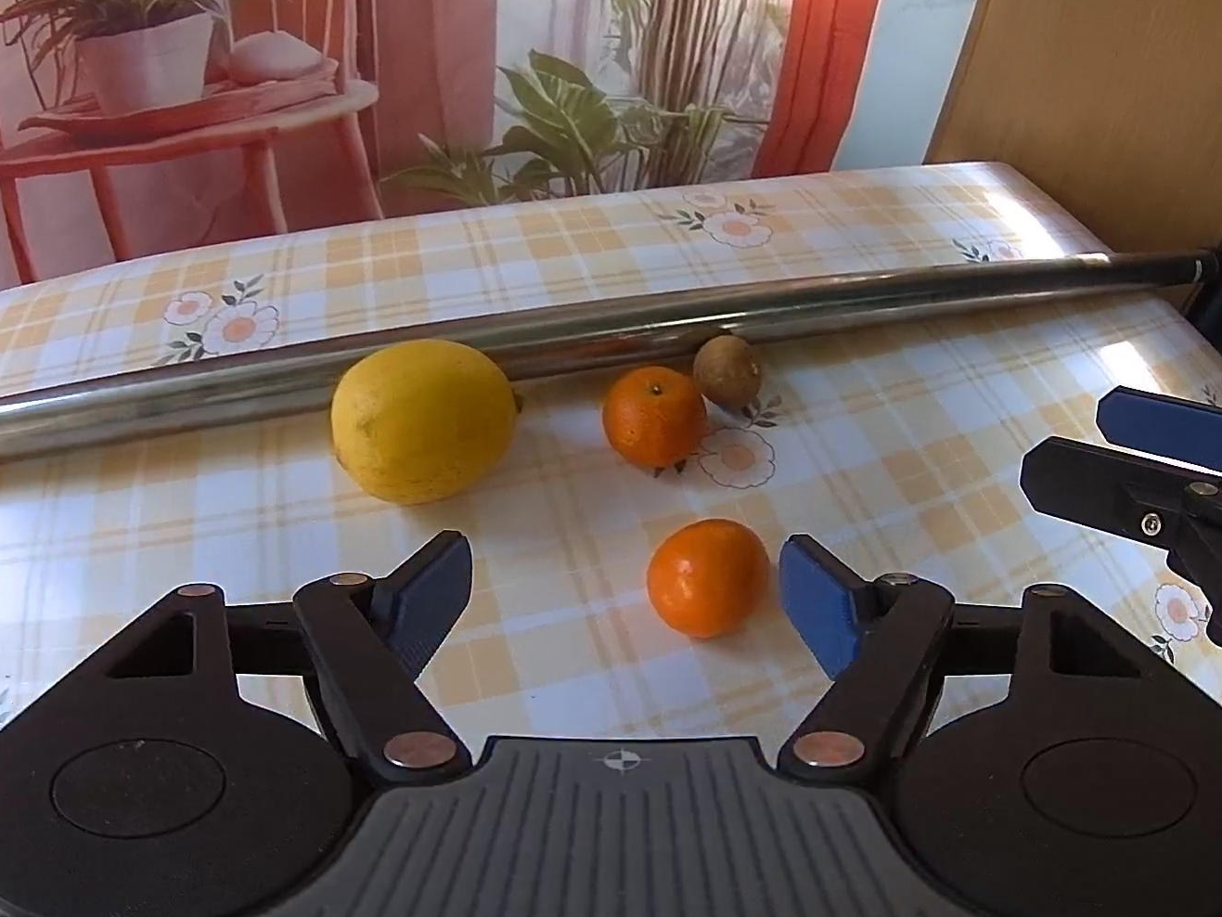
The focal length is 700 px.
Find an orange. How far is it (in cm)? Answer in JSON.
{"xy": [711, 572], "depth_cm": 19.7}
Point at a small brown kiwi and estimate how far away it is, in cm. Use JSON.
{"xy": [726, 370], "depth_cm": 26.9}
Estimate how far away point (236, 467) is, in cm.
23.4
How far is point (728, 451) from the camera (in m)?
0.269
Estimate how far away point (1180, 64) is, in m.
0.397
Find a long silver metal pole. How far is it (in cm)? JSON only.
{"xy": [577, 337], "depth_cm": 27.1}
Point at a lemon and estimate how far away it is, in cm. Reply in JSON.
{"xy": [422, 412], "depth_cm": 20.8}
